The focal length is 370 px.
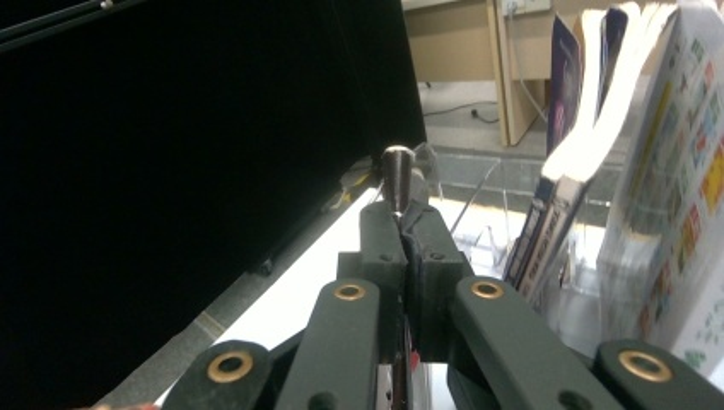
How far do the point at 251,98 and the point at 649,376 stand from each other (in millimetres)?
1328

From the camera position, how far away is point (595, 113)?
0.160 m

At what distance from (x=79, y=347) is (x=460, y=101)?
2.199 m

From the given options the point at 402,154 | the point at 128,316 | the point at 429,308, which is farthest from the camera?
the point at 128,316

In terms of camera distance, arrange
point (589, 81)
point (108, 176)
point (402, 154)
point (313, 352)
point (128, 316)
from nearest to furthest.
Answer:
point (313, 352)
point (402, 154)
point (589, 81)
point (108, 176)
point (128, 316)

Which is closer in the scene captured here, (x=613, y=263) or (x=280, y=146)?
(x=613, y=263)

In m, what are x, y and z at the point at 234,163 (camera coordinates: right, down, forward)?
(-0.429, -0.144, 1.257)

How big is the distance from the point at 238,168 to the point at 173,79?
0.336m

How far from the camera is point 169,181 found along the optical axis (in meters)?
1.112

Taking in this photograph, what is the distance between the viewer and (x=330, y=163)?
158.7 centimetres

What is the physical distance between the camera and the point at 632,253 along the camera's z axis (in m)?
0.251

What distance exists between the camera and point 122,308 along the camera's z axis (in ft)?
3.556

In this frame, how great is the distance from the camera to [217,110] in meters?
1.177

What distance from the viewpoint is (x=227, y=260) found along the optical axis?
4.333 feet

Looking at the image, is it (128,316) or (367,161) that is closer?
(128,316)

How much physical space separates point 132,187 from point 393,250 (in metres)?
1.159

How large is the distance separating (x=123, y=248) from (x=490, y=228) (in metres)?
1.036

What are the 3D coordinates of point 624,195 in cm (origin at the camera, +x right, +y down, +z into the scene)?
(20.1, -0.8, 28.2)

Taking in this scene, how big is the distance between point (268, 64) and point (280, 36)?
10.8 centimetres

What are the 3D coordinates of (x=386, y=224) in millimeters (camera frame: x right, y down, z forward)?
(6, 5, 96)

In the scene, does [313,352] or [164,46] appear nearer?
[313,352]

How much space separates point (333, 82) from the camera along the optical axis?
4.903 ft

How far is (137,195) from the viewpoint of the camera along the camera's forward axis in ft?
3.456
